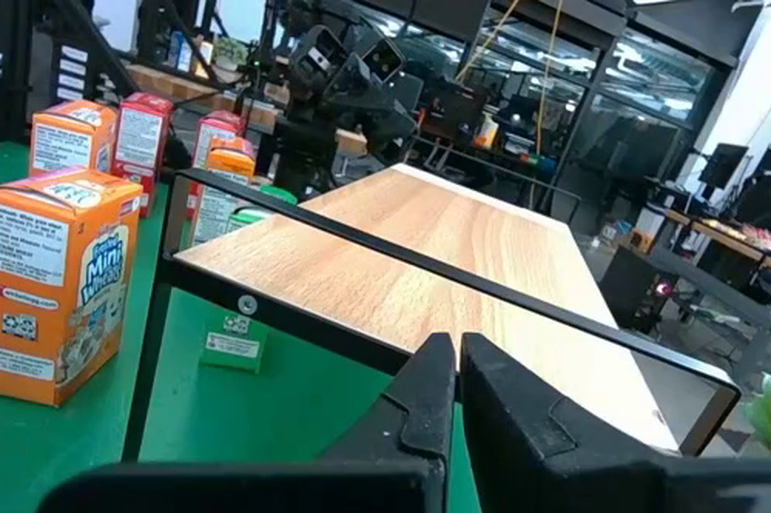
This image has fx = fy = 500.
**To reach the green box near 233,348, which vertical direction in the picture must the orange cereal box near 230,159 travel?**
down

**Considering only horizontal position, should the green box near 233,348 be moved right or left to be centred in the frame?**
right

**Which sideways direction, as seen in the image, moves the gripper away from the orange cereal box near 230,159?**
right

